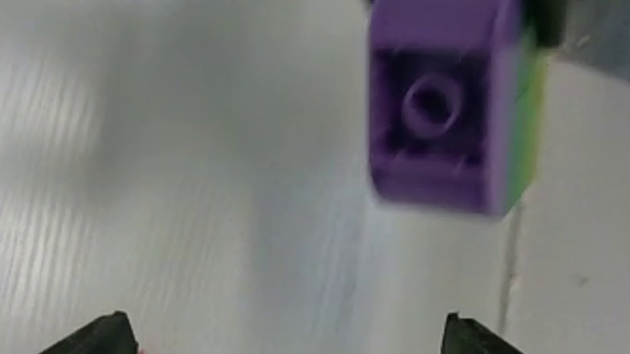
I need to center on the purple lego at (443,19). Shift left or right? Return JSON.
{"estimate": "right"}
